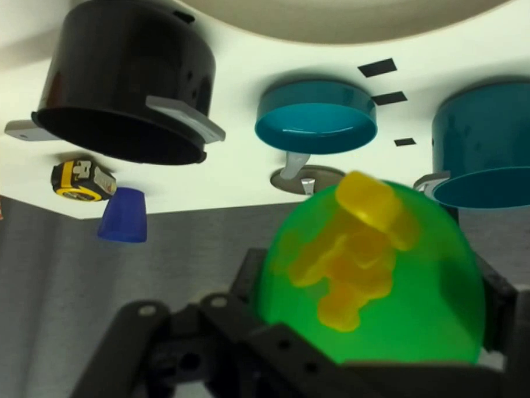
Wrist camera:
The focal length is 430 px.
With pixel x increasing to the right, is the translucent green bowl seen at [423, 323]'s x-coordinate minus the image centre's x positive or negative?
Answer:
positive
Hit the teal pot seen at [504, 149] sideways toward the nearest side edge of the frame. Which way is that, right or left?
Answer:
right
